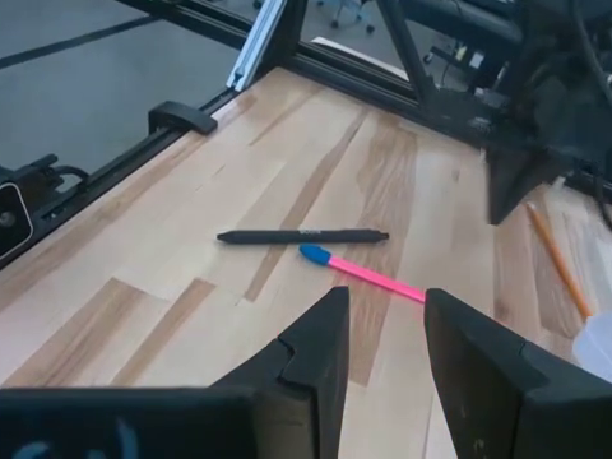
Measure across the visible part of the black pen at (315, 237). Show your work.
Real size ~ 14.4 cm
Endpoints: (217, 237), (388, 237)
Apparent size = 388 - 217 = 171 px
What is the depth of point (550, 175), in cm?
34.4
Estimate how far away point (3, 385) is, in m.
0.204
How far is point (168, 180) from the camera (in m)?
0.344
